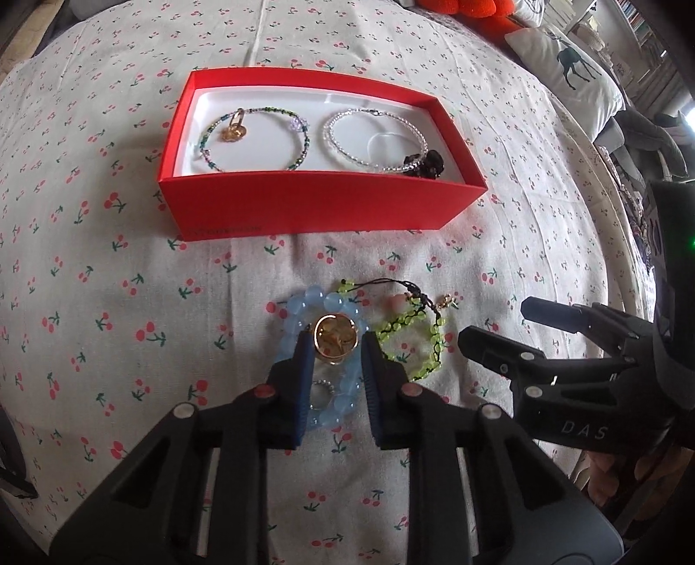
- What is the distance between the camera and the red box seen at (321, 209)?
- around 5.3 inches
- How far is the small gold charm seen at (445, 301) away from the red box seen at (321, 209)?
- around 4.1 inches
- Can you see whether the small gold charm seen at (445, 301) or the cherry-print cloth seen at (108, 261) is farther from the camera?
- the small gold charm
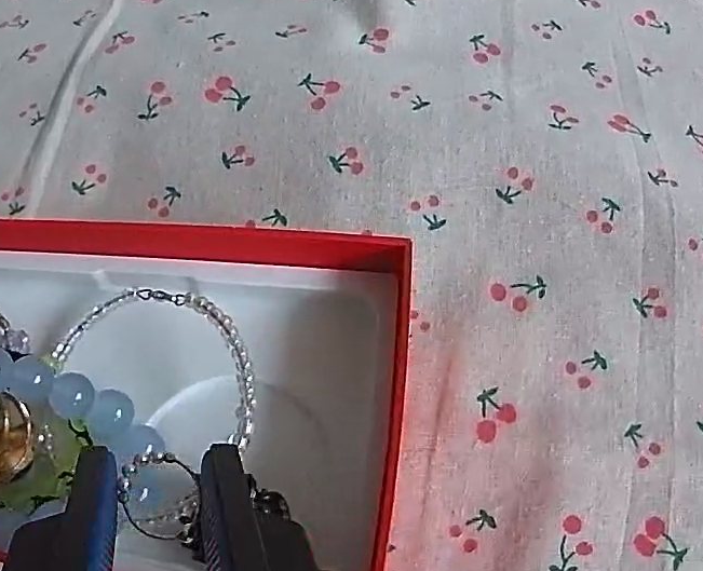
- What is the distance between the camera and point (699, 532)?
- around 6.8 inches
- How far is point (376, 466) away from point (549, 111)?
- around 6.1 inches
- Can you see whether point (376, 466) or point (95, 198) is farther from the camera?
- point (95, 198)
